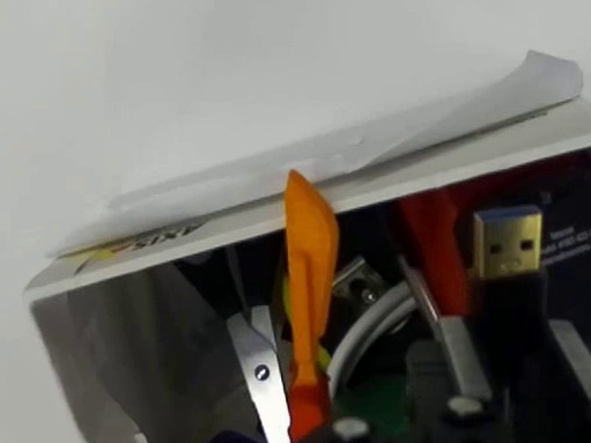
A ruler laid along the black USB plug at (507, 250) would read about 3.5cm.
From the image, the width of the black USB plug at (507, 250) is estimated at 1.4cm.
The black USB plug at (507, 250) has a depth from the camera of 15.8cm.
